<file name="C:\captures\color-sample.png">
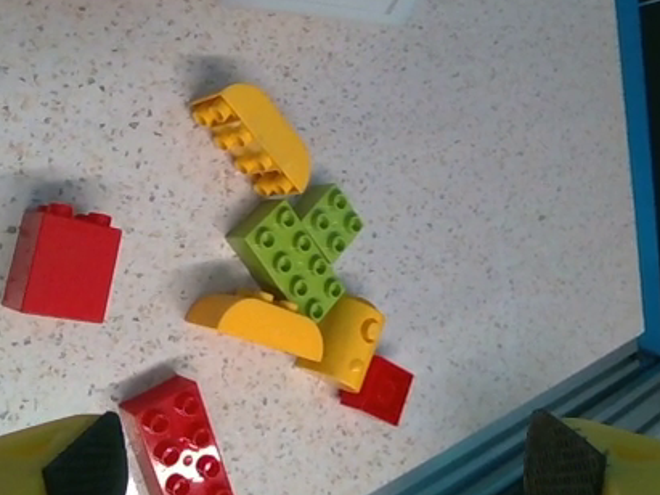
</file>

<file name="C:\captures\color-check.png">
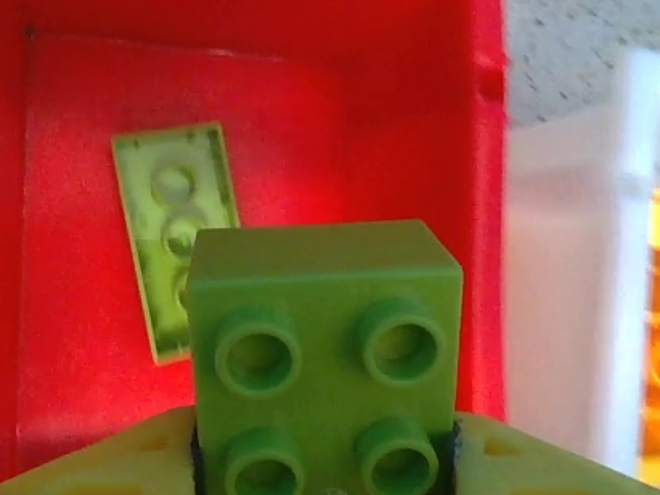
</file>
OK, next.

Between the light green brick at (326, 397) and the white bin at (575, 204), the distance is 120 millimeters.
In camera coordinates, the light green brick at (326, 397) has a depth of 76 millimeters.
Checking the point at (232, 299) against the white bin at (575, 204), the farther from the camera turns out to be the white bin at (575, 204).
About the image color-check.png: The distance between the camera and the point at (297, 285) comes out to 71 millimeters.
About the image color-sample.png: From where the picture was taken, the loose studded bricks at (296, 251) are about 321 millimeters away.
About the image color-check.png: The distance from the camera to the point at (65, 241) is 179 millimeters.
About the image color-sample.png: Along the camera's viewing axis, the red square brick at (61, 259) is 236 millimeters out.
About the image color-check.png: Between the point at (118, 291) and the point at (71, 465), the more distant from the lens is the point at (118, 291).
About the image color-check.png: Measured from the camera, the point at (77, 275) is 180 millimeters away.
